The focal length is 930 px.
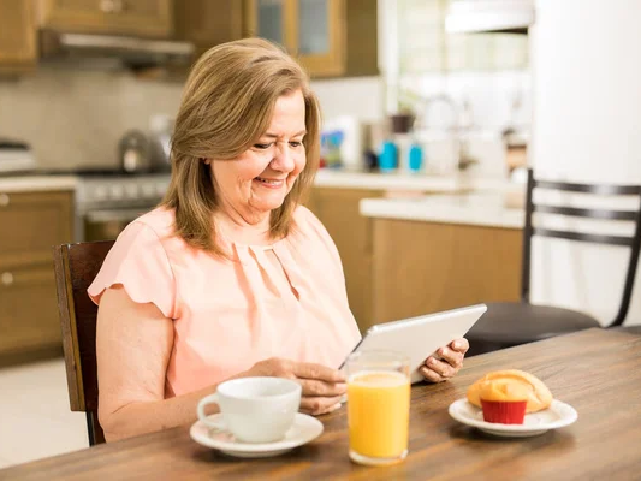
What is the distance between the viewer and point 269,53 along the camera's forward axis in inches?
59.6

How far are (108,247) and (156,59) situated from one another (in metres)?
3.78

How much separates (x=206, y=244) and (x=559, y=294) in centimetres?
195

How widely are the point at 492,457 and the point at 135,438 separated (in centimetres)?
42

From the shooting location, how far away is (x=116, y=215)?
182 inches

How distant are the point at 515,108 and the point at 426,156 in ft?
2.31

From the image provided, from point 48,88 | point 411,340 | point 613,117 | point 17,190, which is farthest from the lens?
point 48,88

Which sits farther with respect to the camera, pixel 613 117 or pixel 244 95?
pixel 613 117

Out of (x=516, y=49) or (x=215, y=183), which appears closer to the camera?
(x=215, y=183)

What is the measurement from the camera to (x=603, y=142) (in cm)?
301

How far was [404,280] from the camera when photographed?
3410mm

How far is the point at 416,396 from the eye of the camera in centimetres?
131

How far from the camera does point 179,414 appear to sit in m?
1.24

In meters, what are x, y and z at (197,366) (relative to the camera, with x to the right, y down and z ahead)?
(-0.18, 0.19, 1.39)

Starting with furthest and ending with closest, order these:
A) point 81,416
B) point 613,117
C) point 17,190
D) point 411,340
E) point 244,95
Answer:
point 17,190
point 81,416
point 613,117
point 244,95
point 411,340

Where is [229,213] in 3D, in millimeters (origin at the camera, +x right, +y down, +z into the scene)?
(-152, -45, 1546)

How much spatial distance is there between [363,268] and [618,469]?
12.0ft

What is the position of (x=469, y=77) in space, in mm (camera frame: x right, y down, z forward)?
(925, -1010, 5775)

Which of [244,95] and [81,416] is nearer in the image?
[244,95]

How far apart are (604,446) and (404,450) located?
25cm

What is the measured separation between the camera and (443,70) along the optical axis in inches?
229

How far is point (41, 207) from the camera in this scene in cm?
441

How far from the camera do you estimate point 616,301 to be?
299cm
